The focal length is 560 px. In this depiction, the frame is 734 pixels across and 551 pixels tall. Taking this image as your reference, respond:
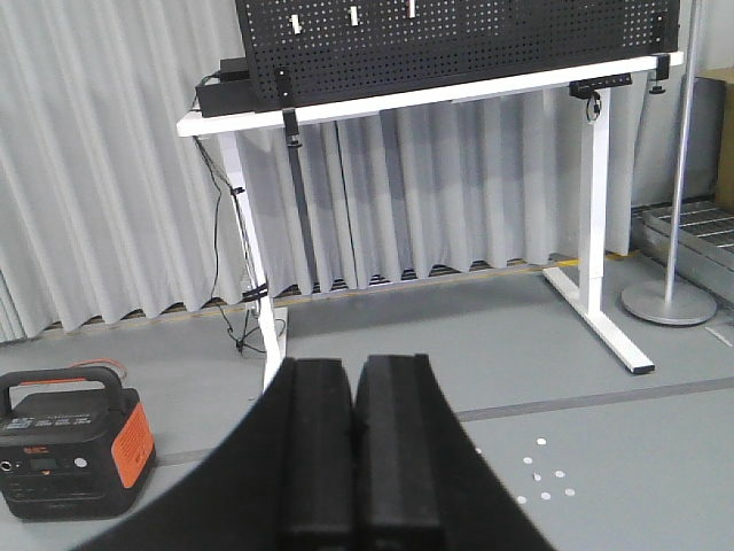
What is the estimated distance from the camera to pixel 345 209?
2091 millimetres

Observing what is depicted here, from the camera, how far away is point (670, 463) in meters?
1.270

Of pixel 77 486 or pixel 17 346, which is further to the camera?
pixel 17 346

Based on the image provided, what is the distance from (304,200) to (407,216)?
0.394m

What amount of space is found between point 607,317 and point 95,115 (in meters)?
1.832

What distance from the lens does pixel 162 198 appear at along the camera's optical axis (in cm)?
205.5

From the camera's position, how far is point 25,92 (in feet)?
6.316

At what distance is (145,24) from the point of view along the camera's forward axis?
6.203 ft

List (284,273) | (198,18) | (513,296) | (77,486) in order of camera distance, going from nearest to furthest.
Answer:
(77,486)
(198,18)
(513,296)
(284,273)

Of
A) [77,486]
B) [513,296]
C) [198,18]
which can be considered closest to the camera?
[77,486]

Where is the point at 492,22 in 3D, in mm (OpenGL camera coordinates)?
(307, 506, -1263)

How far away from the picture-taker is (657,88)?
134.4 cm

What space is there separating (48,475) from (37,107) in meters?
1.261

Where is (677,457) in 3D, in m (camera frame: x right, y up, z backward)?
(0.726, -0.465, -1.281)

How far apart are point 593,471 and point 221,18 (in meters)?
1.704

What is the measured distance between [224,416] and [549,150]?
4.737ft

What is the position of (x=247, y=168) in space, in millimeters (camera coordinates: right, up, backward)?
(-387, 298, -2046)

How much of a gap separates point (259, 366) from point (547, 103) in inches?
52.96

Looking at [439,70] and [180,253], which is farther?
[180,253]

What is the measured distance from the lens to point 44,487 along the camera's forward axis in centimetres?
127.6

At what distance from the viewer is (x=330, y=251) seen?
2.185m

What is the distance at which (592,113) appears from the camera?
1.563m

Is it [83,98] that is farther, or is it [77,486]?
[83,98]
